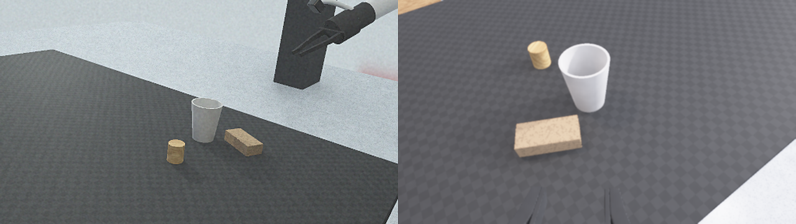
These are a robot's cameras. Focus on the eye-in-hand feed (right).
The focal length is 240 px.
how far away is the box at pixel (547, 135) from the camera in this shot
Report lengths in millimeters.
354 mm, roughly.

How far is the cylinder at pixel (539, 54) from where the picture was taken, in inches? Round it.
Its depth is about 18 in.

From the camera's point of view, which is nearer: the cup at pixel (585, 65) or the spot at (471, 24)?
The cup at pixel (585, 65) is closer.

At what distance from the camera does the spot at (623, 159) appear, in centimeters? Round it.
Somewhere near 35 cm.

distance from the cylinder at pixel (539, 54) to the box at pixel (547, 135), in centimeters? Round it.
Estimated: 18 cm.

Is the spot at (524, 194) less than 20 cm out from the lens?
no

